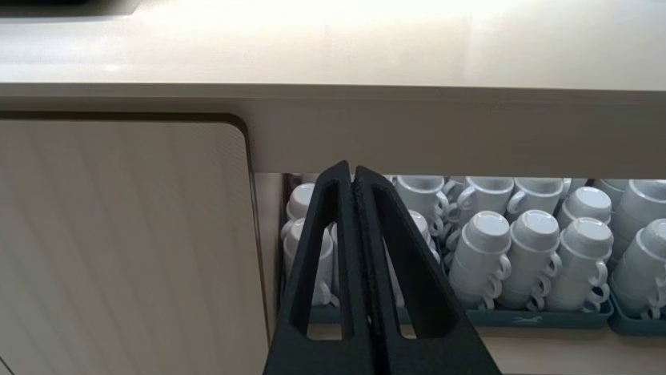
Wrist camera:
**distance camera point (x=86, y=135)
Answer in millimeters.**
Maybe 476 millimeters.

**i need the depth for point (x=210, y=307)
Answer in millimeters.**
Close to 655 millimeters.

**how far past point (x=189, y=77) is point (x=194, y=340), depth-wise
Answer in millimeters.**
254 millimeters, approximately.

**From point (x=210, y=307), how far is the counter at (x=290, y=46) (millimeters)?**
Around 344 millimeters, point to point.

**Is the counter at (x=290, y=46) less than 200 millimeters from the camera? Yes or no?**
No.

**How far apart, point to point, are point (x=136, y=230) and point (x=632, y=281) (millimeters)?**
About 747 millimeters apart.

